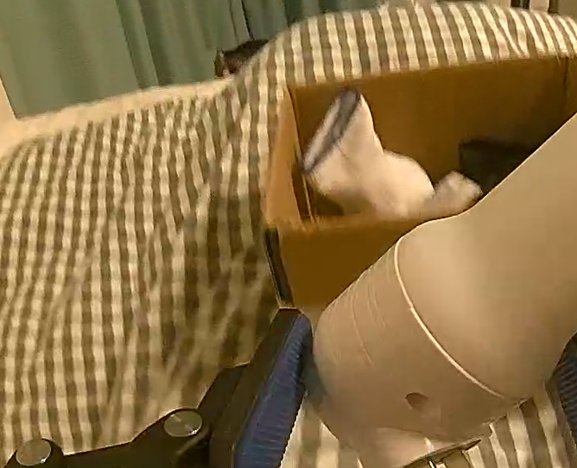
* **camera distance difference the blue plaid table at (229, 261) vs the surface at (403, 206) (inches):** not in view
* **grey-and-white checked duvet (x, y):** (104, 285)
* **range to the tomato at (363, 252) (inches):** not visible
* **the surface at (351, 3) camera depth (inches):** 87.7
